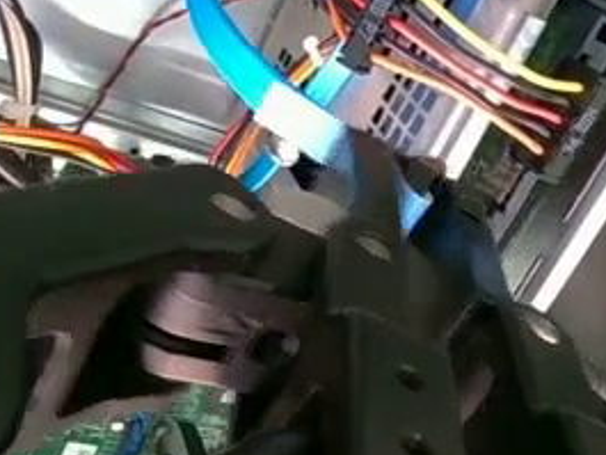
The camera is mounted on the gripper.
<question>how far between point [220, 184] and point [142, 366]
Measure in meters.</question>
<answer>It comes to 0.025m.</answer>
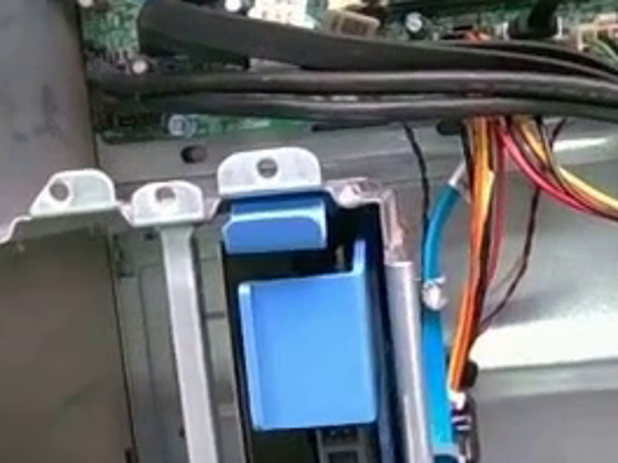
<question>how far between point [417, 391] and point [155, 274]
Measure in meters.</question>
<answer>It comes to 0.171m.</answer>
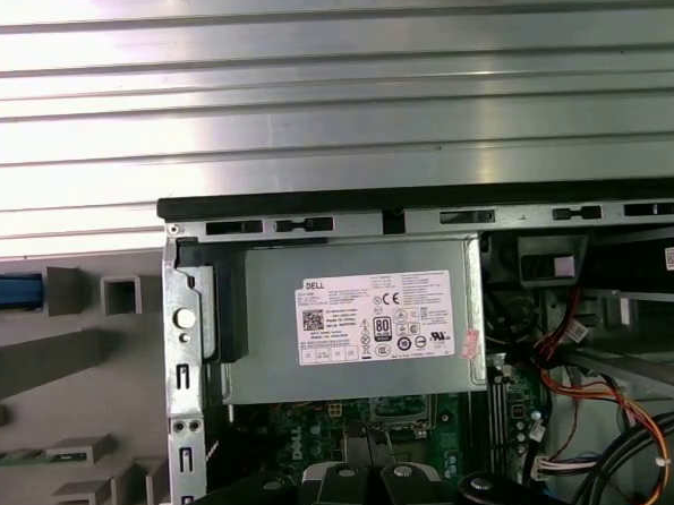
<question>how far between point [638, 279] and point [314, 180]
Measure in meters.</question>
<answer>It comes to 0.245m.</answer>
